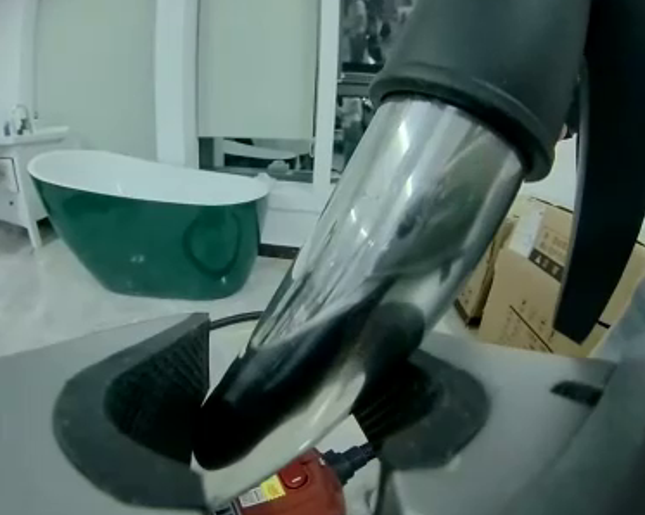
Looking at this photo, what's the depth of the spot at pixel (284, 163)? 2.02 metres.
Looking at this photo, what's the depth of the spot at pixel (237, 256)? 1.19 metres.
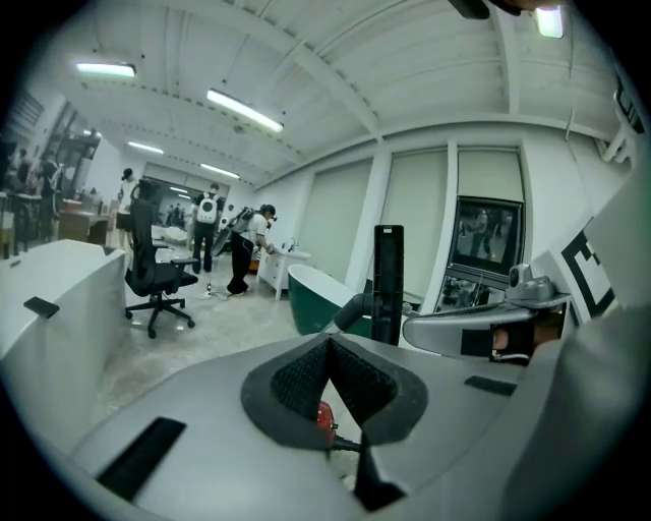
Looking at this photo, what's the depth of the spot at pixel (450, 191)? 1.25 metres.
Looking at this photo, what's the depth of the spot at pixel (304, 117)? 1.90 metres.
